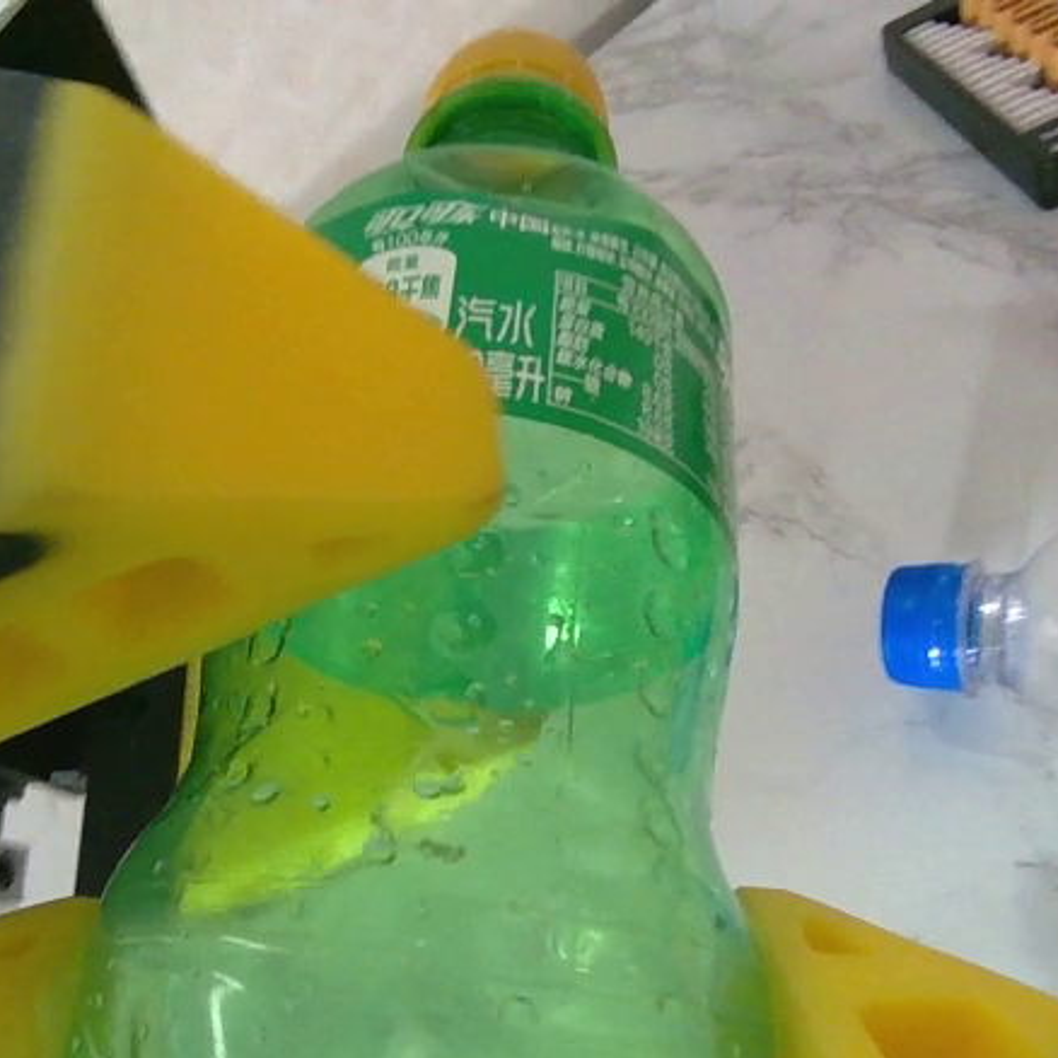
1. Moving leftward in the image from the bottle at (426, 916), is the gripper heading away from or toward the blue cap at (923, 593)?
Away from.
2. Would the blue cap at (923, 593) need a longer hook than the bottle at (426, 916) to pull it in to the camera?
Yes.
3. If the blue cap at (923, 593) is pushed straight away from the bottle at (426, 916), which way does the blue cap at (923, 593) slide in the image, right or left?
Right.
